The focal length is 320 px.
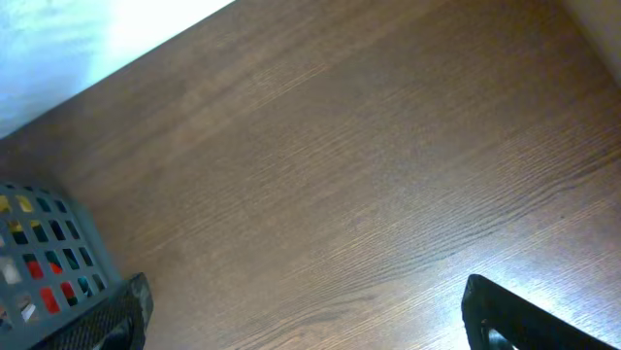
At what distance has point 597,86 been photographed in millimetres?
365

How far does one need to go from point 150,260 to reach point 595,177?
1.787 feet

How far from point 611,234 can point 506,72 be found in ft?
0.71

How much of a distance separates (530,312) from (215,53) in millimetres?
432

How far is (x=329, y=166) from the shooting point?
1.279ft

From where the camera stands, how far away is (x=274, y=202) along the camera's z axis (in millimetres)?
393

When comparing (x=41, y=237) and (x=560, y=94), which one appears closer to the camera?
(x=41, y=237)

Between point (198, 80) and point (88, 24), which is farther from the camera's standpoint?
point (198, 80)

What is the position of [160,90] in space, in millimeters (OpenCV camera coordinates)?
(-198, -111, 421)

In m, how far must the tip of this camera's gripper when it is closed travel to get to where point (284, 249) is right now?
0.30

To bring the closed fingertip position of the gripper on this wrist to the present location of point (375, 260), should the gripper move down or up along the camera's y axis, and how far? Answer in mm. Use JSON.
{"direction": "down", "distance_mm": 68}

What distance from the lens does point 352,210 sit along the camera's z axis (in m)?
0.38

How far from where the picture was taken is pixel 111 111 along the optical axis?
42.6cm

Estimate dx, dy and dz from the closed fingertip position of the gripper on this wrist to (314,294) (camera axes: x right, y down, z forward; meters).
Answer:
(0.009, 0.110, 0.285)

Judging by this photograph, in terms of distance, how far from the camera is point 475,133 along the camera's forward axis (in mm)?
375

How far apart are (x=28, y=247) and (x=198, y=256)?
0.547ft

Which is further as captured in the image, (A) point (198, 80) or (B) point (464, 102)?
(A) point (198, 80)

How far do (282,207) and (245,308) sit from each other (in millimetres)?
133

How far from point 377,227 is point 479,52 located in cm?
24.7

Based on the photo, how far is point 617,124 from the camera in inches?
14.16

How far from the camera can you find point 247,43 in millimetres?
414

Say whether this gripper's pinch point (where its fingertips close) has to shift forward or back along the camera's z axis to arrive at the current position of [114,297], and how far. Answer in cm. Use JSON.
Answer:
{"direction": "back", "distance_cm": 1.7}

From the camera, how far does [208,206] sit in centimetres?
40.2

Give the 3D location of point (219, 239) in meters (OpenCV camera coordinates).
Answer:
(-0.111, 0.083, 0.397)

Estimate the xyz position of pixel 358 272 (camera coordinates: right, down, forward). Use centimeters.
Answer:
(6.1, 11.8, 37.6)
